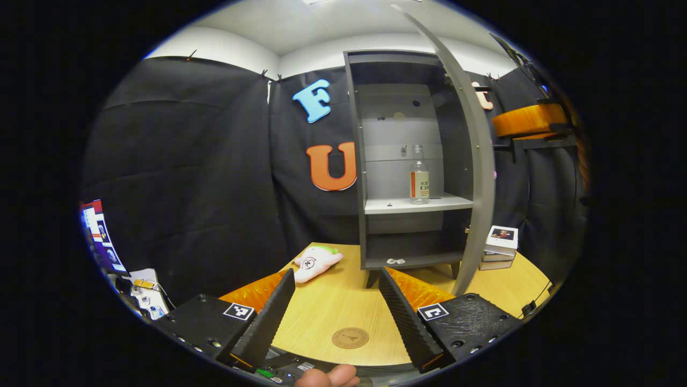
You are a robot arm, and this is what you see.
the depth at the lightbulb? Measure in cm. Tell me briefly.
No lightbulb in view, so I can't say.
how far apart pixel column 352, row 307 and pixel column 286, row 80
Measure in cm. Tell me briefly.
Approximately 146.0cm.
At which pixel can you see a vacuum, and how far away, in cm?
No vacuum in view, so I can't say.
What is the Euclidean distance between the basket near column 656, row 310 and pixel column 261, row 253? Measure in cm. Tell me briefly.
I'd need a view that shows the basket, and this one doesn't.
